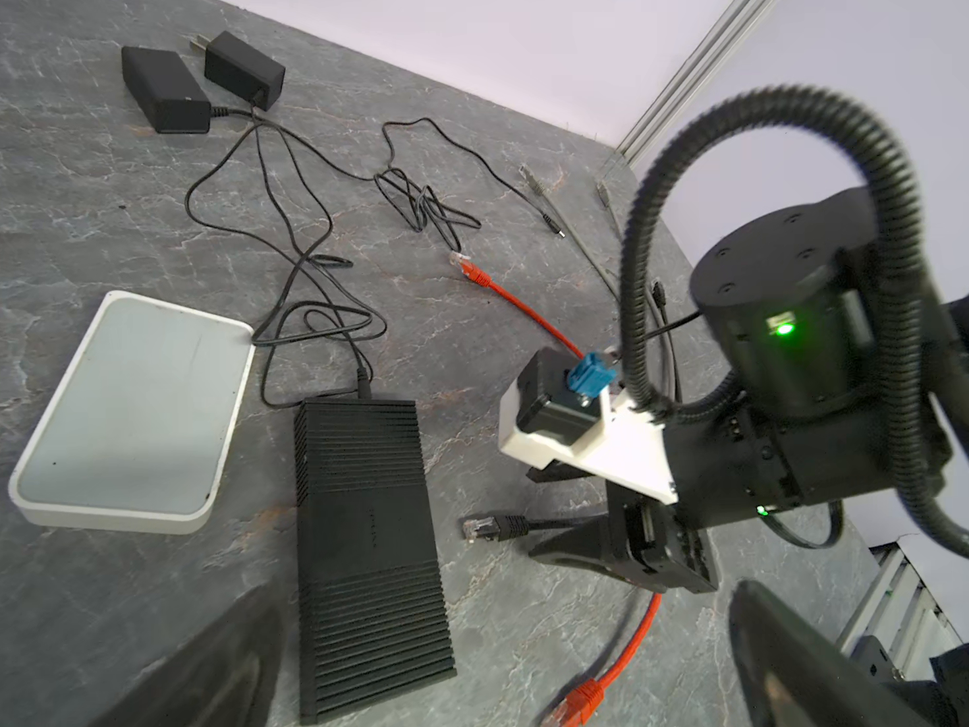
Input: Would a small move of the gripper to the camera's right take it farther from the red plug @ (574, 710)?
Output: No.
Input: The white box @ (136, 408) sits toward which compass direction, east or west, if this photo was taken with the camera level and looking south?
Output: East.
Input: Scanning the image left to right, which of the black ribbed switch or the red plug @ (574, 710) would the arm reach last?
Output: The red plug.
